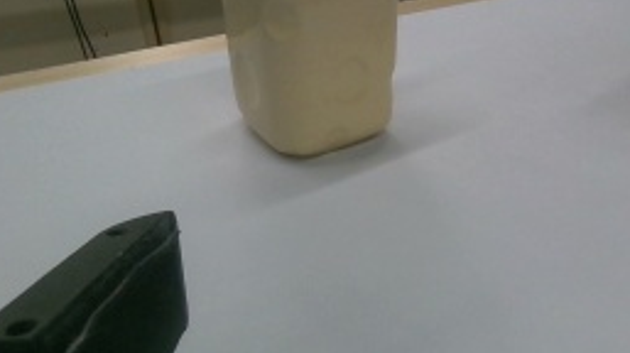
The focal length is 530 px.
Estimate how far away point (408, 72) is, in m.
0.421
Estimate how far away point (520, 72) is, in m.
0.425
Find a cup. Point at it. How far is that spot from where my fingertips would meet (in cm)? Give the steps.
Where the fingertips would meet: pixel (413, 233), depth ~ 11.4 cm
Cup: pixel (307, 6), depth ~ 25.8 cm
Ahead = object depth - fingertip depth = 25.8 - 11.4 = 14.4 cm
Right of the fingertips ~ -3.9 cm
Down from the fingertips ~ -10.1 cm
Total distance = sqrt(ahead**2 + right**2 + down**2) = sqrt(14.4**2 + (-3.9)**2 + (-10.1)**2) = 18.0 cm
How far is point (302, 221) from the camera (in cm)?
26.7
